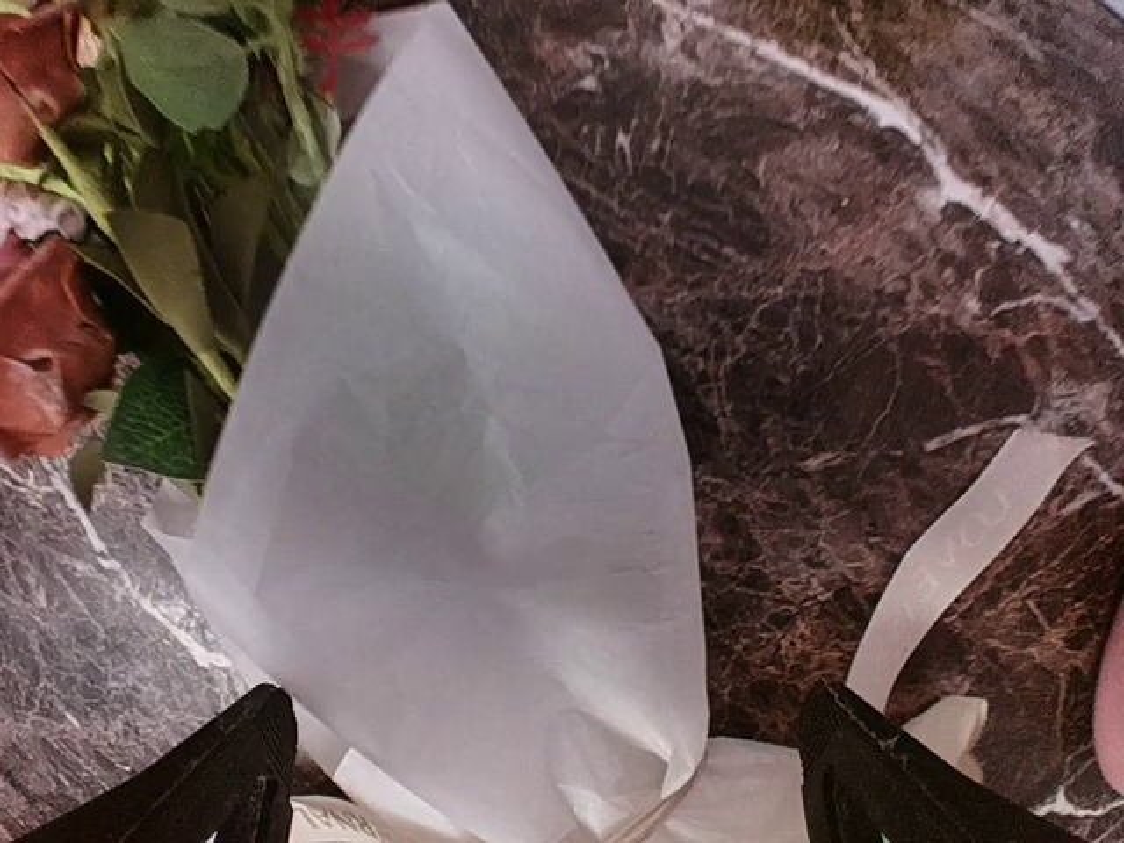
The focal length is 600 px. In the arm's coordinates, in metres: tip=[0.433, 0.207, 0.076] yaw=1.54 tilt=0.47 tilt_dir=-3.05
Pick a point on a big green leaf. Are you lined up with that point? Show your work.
Big green leaf: at (185, 65)
Where the gripper would land: (552, 694)
Error right in the picture ≈ -0.076 m
Error up in the picture ≈ 0.128 m
Picture right, in the arm's axes = (cos(yaw), sin(yaw)) = (cos(1.54), sin(1.54)) = (0.031, 1.000)
Picture up, in the arm's axes = (-sin(yaw), cos(yaw)) = (-1.000, 0.031)
Move = error right × picture right + error up × picture up = -0.076 × (0.031, 1.000) + 0.128 × (-1.000, 0.031) = (-0.130, -0.072) m
Goal = tip + move = (0.433, 0.207) + (-0.130, -0.072) = (0.303, 0.135) m
Length of the move = √((-0.130)² + (-0.072)²) = 0.149 m
Lined up (within 0.02 m)? 0.149 ≥ 0.02, so no
